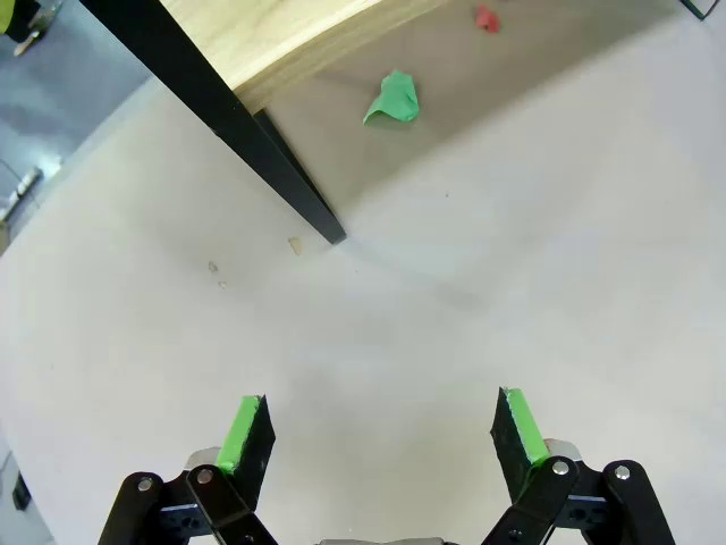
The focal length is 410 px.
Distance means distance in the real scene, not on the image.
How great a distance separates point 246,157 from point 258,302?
5.71 inches

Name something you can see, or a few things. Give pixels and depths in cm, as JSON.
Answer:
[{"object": "green scrap", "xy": [393, 100], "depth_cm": 25.5}]

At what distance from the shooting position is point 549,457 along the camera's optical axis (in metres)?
0.092

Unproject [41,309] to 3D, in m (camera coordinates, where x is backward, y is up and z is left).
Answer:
(-0.285, -0.026, 0.292)

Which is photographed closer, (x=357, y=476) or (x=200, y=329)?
(x=357, y=476)

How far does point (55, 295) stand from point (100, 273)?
6.3 centimetres

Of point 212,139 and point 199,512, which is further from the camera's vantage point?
point 212,139

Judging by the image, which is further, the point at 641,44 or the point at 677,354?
the point at 641,44

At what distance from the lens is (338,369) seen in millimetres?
242

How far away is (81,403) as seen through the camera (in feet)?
0.873

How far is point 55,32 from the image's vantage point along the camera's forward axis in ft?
3.600

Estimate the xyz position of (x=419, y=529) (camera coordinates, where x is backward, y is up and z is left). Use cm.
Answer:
(-22.2, -15.4, -3.2)

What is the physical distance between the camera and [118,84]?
4.795 ft

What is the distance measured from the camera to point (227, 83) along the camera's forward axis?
9.6 centimetres

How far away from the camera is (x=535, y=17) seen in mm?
256

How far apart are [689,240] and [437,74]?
21.0cm

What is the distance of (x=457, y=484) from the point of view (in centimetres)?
22.3

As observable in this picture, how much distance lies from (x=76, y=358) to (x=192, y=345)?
122 mm
